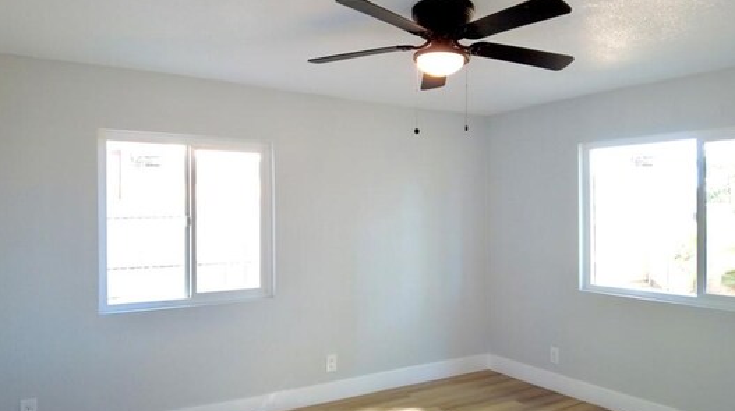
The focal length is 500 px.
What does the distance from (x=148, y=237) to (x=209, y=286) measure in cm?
54

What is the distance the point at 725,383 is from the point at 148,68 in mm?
4238

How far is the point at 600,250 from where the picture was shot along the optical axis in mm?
4043

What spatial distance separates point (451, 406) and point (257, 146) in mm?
2479

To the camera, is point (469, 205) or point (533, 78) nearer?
point (533, 78)

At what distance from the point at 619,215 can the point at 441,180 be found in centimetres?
152

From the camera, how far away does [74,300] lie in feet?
10.3

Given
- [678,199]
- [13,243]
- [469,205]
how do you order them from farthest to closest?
1. [469,205]
2. [678,199]
3. [13,243]

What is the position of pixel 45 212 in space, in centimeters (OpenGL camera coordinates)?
(-195, -4, -307)

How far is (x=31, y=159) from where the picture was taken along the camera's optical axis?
3.03 metres

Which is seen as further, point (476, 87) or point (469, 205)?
point (469, 205)

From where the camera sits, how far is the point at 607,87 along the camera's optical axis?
3.71m

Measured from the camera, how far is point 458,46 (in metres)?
2.11

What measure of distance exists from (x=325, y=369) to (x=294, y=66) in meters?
2.33

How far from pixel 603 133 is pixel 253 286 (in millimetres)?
2941

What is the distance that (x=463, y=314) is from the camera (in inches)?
186

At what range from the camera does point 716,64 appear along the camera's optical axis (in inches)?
123

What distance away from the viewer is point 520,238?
455 centimetres

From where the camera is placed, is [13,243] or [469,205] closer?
[13,243]

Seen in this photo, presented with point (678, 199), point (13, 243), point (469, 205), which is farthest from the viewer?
point (469, 205)

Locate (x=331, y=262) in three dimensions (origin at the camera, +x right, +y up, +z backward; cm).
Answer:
(-29, -46, -402)

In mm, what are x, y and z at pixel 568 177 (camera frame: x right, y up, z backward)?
(1667, 231, -4146)

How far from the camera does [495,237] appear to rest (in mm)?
4821
